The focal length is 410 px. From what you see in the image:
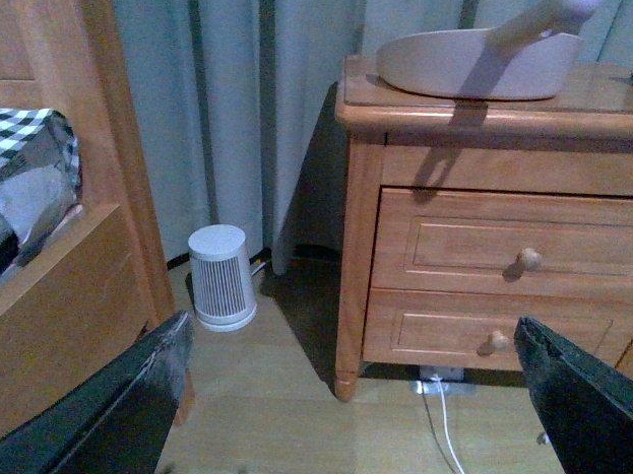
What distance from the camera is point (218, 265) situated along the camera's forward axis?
75.6cm

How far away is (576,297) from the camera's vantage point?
48.9 cm

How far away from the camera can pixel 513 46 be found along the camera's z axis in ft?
1.184

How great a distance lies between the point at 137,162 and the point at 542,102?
42.6 cm

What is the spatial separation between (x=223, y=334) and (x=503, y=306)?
53.1 centimetres

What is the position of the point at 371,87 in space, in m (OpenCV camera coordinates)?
(0.062, -0.168, 0.457)

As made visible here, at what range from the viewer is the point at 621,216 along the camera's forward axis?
1.433 feet

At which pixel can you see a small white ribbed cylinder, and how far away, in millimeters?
(222, 277), 774 millimeters

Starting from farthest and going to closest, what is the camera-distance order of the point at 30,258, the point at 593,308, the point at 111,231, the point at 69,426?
the point at 593,308 → the point at 111,231 → the point at 30,258 → the point at 69,426

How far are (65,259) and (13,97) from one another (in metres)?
0.146

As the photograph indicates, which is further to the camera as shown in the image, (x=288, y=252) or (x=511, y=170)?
(x=288, y=252)

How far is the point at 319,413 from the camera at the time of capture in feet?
2.161

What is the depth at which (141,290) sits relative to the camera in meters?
0.468

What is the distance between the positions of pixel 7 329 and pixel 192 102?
1.990 feet

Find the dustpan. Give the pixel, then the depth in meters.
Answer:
(470,65), 0.386 meters

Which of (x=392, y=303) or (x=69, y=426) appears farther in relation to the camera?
(x=392, y=303)

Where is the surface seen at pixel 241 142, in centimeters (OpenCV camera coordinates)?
(-14.6, -18.4, 79.2)

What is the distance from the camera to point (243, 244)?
781 millimetres

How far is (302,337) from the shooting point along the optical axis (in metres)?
0.803
